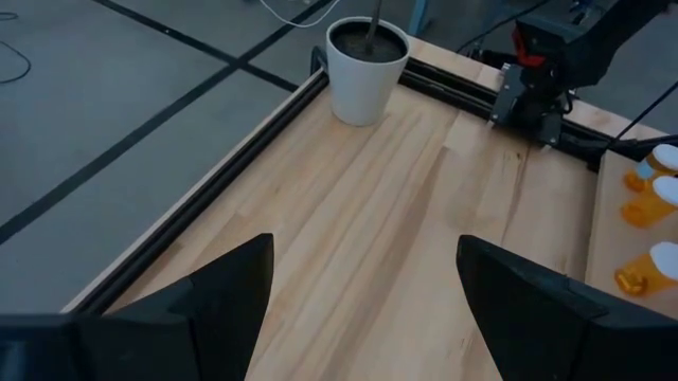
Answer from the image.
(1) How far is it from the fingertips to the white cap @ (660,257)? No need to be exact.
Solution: 17in
